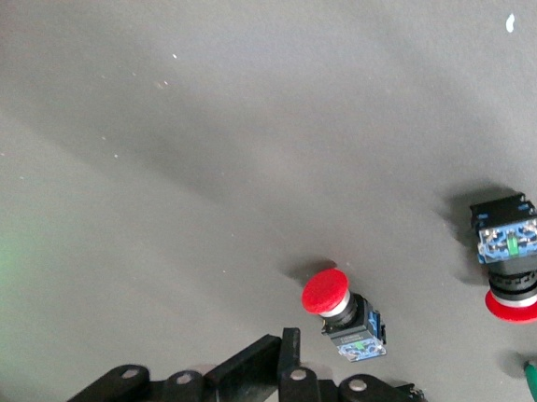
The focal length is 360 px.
### Teleop here, how wide is the red-capped button at (x=324, y=291) so I can set the jaws, in cm?
3.6

